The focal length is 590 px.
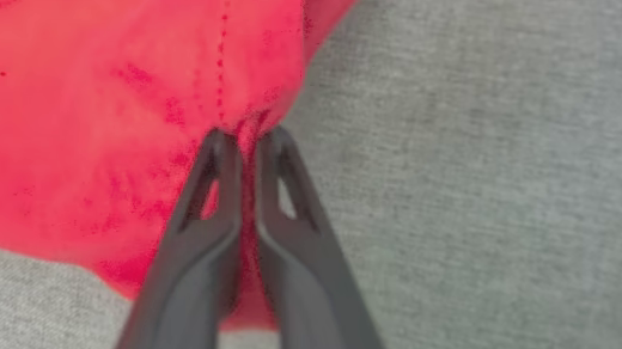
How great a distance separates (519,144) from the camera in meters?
0.14

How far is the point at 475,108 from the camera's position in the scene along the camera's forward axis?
0.468 feet

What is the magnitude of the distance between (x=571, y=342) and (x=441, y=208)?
4.2 cm

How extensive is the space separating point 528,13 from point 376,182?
53mm

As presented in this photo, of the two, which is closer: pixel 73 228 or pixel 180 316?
pixel 180 316

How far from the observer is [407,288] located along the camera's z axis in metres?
0.15

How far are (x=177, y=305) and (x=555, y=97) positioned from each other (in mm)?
106

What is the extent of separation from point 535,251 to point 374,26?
6.4cm

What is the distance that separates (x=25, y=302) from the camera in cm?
16.0

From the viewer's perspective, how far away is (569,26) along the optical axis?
0.14 metres

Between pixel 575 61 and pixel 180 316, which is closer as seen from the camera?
pixel 180 316

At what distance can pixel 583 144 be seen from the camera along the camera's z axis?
0.465 feet

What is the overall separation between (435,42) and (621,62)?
0.135 ft

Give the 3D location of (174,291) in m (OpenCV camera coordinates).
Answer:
(-0.017, 0.014, 0.072)

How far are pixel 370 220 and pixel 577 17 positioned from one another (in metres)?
0.07

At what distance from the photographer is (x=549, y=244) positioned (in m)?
0.14

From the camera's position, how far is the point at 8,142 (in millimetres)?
147

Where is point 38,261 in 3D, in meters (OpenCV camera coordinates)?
(-0.075, 0.024, 0.158)

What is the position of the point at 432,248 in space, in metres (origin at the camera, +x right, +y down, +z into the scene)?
(0.028, 0.017, 0.147)

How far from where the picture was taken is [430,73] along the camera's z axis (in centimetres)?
14.3
